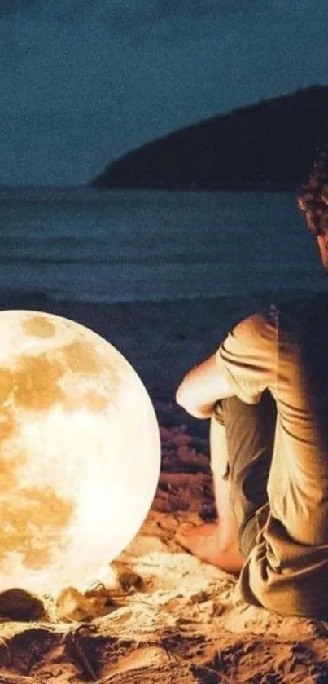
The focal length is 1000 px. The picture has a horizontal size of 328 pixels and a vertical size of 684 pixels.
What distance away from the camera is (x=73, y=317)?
40.6ft

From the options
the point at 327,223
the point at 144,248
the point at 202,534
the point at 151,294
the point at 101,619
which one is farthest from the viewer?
the point at 144,248

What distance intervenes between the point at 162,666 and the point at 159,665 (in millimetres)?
10

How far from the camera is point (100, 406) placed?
12.1ft

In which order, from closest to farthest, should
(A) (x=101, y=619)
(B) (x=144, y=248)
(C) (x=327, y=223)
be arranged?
(C) (x=327, y=223) < (A) (x=101, y=619) < (B) (x=144, y=248)

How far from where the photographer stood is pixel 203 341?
10.7 meters

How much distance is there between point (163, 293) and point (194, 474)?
30.8ft

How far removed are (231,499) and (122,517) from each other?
428mm

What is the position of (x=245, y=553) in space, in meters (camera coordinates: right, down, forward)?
(0.31, 0.81, 3.83)

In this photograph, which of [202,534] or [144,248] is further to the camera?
[144,248]

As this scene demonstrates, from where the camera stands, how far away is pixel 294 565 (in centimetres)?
348

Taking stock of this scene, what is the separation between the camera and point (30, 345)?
3.68 metres

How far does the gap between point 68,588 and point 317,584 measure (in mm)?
1021

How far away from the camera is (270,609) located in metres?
3.70

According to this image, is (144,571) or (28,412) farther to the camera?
(144,571)

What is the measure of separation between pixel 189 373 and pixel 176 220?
132ft

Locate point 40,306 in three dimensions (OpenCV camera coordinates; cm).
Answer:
(-165, -48, 1332)

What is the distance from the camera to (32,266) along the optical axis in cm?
2030

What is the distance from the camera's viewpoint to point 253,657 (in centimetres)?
342

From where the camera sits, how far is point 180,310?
512 inches

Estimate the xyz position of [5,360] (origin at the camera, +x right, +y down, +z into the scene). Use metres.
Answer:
(-0.58, 0.07, 3.63)

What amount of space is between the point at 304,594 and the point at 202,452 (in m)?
2.93

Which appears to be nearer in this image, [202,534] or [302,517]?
[302,517]
